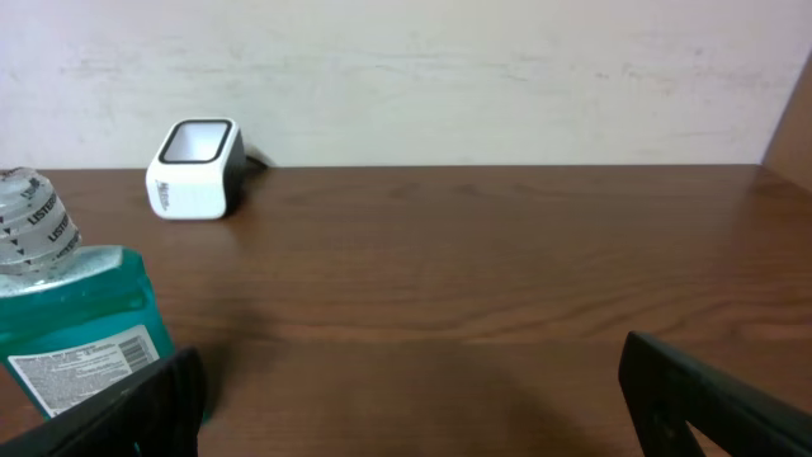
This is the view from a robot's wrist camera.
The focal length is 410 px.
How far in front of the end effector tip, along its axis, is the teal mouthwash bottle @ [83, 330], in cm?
About 7.7 centimeters
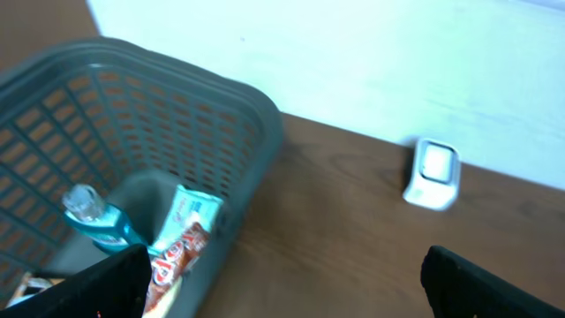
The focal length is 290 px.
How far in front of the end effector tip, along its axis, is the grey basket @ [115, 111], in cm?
About 34.2 centimeters
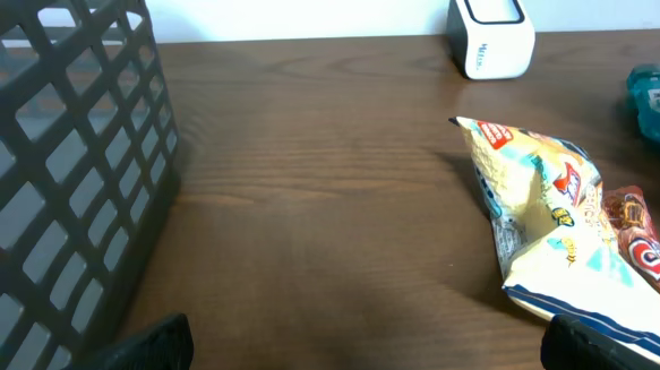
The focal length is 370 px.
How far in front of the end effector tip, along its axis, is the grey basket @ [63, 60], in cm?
About 9.8 centimeters
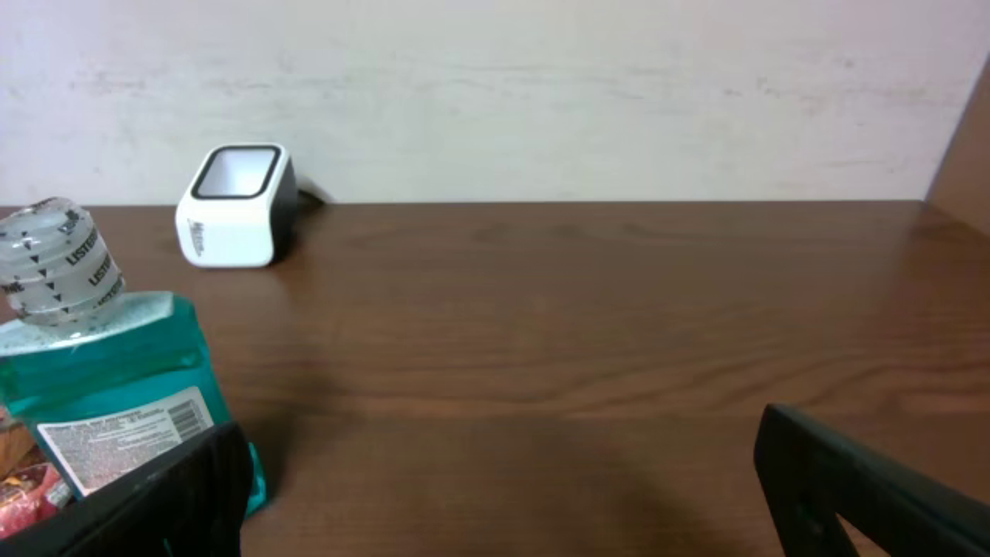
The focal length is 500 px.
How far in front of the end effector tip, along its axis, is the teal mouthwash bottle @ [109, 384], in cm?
About 8.0 centimeters
